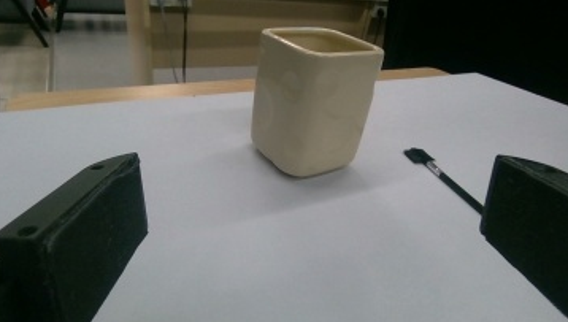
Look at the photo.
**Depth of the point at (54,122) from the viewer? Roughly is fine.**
Approximately 33 centimetres.

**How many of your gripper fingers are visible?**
Two of my gripper fingers are visible.

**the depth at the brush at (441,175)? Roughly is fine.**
About 33 centimetres.

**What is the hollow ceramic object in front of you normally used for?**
It is normally used for holding things, such as a drink or small items.

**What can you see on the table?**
I can see a cream-colored cup and a thin black brush-like tool on a white surface.

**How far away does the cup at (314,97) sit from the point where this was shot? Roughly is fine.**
The camera is 25 centimetres from the cup at (314,97).

